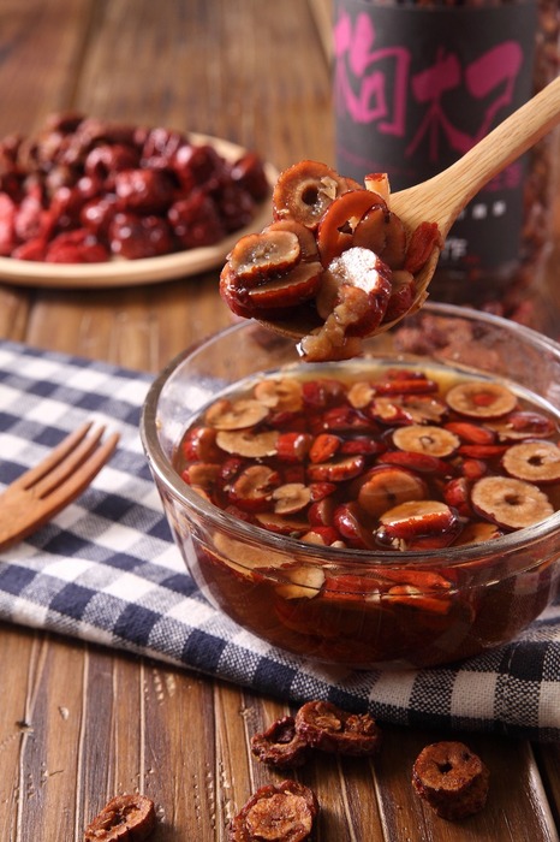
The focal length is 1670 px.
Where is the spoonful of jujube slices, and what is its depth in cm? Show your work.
Position in the image: (328, 261)
Endpoints: (227, 302), (434, 223)
Size in the image = √((434 − 227)² + (302 − 223)²) = 222 px
True size ≈ 6.1 cm
Depth = focal length × true size ÷ size in the image = 1670 × 6.1 ÷ 222 = 45.9 cm
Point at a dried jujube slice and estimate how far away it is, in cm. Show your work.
Position in the image: (276, 814)
Endpoints: (230, 830), (317, 801)
Size in the image = √((317 − 230)² + (830 − 801)²) = 92 px
True size ≈ 2.4 cm
Depth = focal length × true size ÷ size in the image = 1670 × 2.4 ÷ 92 = 43.6 cm
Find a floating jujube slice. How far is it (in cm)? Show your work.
Position in the image: (510, 502)
Endpoints: (471, 492), (553, 513)
Size in the image = √((553 − 471)² + (513 − 492)²) = 85 px
True size ≈ 2.4 cm
Depth = focal length × true size ÷ size in the image = 1670 × 2.4 ÷ 85 = 47.2 cm
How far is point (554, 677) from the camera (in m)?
0.465
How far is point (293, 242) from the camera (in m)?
0.456
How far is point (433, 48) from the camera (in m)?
0.640
